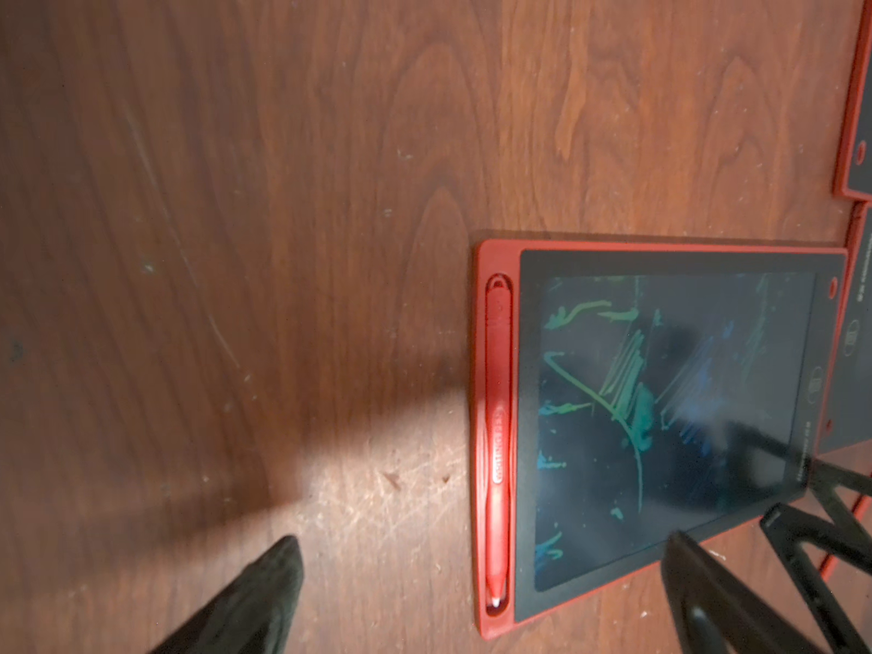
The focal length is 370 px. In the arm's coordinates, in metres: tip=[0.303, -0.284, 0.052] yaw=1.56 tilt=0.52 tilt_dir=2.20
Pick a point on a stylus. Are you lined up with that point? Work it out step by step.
Stylus: at (497, 441)
Going straight down, the gripper lands at: (443, 474)
Offset right in the image ≈ 0.019 m
Offset up in the image ≈ 0.008 m
Image right, in the arm's axes = (cos(yaw), sin(yaw)) = (cos(1.56), sin(1.56)) = (0.011, 1.000)
Image up, in the arm's axes = (-sin(yaw), cos(yaw)) = (-1.000, 0.011)
Move = offset right × image right + offset up × image up = 0.019 × (0.011, 1.000) + 0.008 × (-1.000, 0.011) = (-0.008, 0.019) m
Target = tip + move = (0.303, -0.284) + (-0.008, 0.019) = (0.295, -0.265) m
Length of the move = √((-0.008)² + 0.019²) = 0.021 m
Lined up (within 0.02 m)? 0.021 ≥ 0.02, so no
